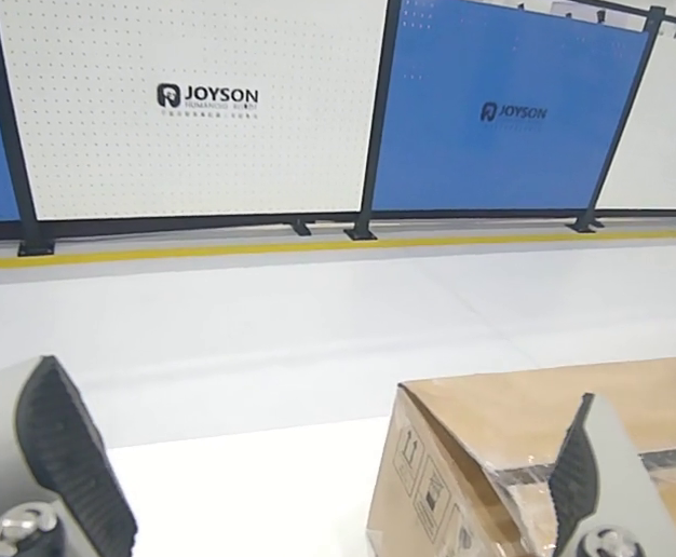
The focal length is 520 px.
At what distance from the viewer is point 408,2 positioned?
7.782 feet

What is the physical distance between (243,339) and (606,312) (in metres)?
1.604

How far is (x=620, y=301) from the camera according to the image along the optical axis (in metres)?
2.425

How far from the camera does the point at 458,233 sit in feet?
9.730

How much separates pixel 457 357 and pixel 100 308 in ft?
4.264

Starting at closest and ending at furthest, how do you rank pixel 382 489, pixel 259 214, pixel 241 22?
pixel 382 489 < pixel 241 22 < pixel 259 214

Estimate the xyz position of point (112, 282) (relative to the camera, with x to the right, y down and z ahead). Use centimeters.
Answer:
(-88.5, 1.1, 202.7)

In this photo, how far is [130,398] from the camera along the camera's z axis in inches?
56.27

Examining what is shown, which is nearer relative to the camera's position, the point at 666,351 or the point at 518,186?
the point at 666,351

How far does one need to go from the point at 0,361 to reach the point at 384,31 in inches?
78.10

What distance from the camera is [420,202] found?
2854 mm

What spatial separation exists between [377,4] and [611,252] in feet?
5.946

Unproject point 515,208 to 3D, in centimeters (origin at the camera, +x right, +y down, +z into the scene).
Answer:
(101.5, -38.9, 308.0)

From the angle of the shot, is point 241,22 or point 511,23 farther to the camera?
point 511,23

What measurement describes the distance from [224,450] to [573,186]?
10.191 ft

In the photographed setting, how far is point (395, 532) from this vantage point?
34.8 cm

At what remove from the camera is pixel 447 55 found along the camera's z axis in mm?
2537

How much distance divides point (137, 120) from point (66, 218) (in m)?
0.511

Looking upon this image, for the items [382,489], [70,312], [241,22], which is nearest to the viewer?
[382,489]

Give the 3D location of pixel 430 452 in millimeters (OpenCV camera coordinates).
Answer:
(57, 105, 302)

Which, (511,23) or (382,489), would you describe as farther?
(511,23)

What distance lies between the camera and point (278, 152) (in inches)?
96.88

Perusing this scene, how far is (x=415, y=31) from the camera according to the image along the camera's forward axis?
2434 millimetres
